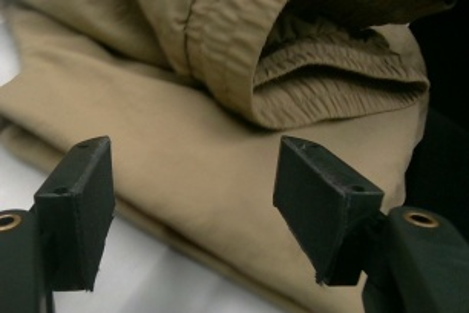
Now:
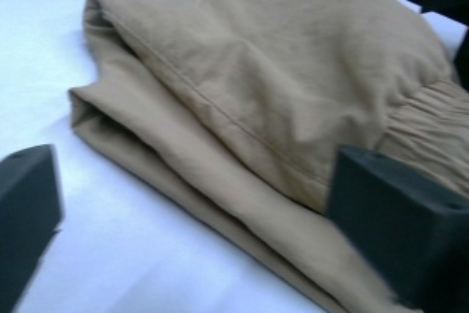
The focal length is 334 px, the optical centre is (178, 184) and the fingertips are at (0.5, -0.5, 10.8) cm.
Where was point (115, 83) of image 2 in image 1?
[33, 80]
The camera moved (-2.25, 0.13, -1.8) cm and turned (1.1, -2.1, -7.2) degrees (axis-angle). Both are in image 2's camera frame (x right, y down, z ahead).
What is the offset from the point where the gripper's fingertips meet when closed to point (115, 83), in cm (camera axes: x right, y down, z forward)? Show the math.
Same point in image 1: (33, 80)
Lens distortion: small
Corrected for the turn = (33, 80) rotated by (-1.1, 2.1, 7.2) degrees = (62, 72)
Parallax in x = 62 − 115 = -53 px
Pixels from centre = 62 − 178 = -116 px
Depth = (focal length × move right − pixels from centre × move ahead) ÷ parallax = (334 × (-2.25) − (-116) × (-1.8)) ÷ (-53) = (-751.5 − 208.8) ÷ (-53) = -960.3 ÷ (-53) = 18.1 cm
Right of the camera = (x − centre x) × depth ÷ focal length = (115 − 178) × 18.1 ÷ 334 = -3.4 cm
Down from the camera = (y − centre y) × depth ÷ focal length = (83 − 184) × 18.1 ÷ 334 = -5.5 cm
Offset = (right, down, depth) − fingertips = (-3.4, -5.5, 18.1) − (0.5, -0.5, 10.8) = (-3.9, -5.0, 7.3) cm
Between the fingers? no
